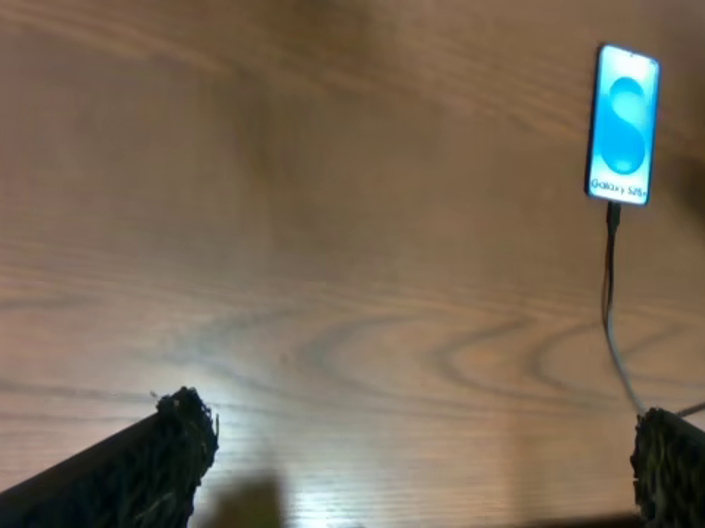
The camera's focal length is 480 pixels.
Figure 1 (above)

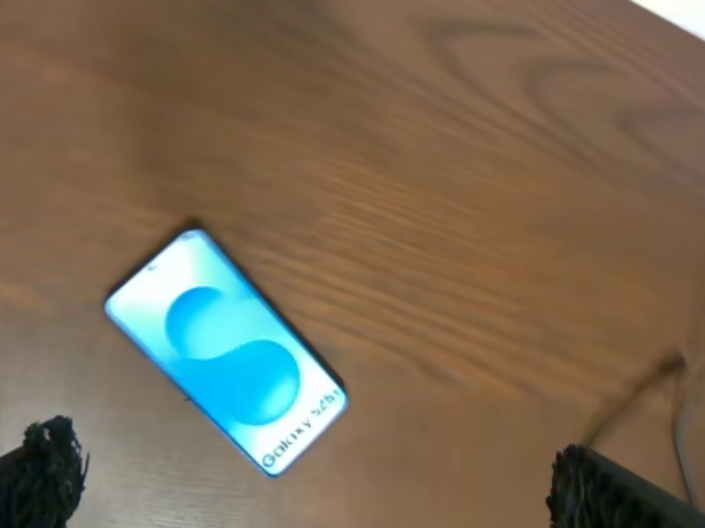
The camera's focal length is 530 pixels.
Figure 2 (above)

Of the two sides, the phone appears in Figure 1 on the right.
